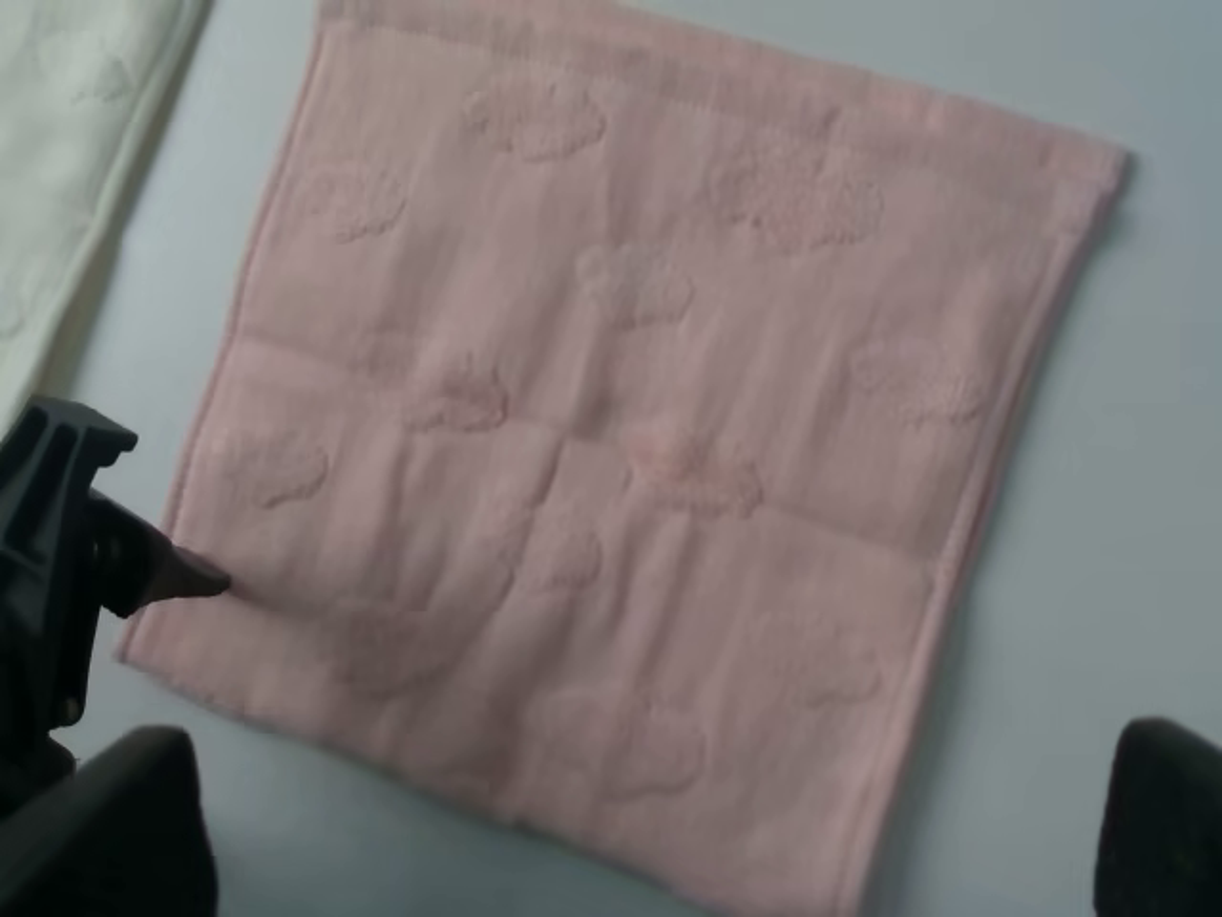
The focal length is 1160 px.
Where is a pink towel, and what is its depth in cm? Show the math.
Pixel: (631, 480)
Edge pixels: (463, 803), (739, 38)
Apparent size = √((739 − 463)² + (803 − 38)²) = 813 px
Actual size ≈ 25.5 cm
Distance from the camera = focal length × actual size / apparent size = 1160 × 25.5 / 813 = 36.4 cm
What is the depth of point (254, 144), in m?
0.384
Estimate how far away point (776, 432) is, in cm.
35.6
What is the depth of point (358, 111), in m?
0.380
